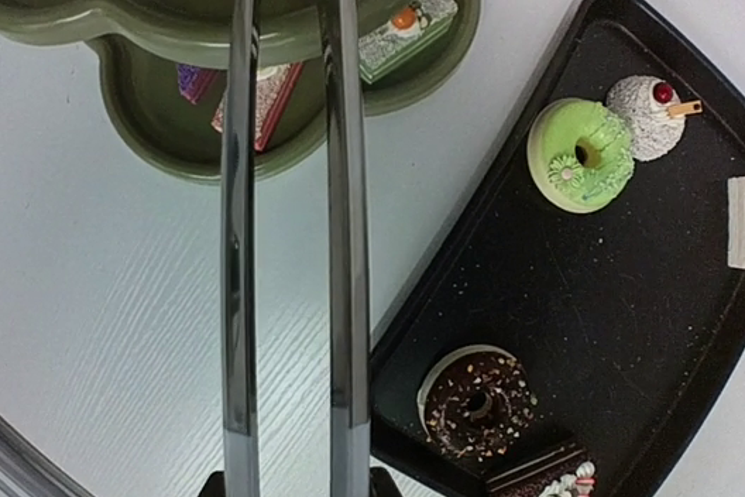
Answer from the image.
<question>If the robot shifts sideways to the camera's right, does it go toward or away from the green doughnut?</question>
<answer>Toward</answer>
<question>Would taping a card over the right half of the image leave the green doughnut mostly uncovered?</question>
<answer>No</answer>
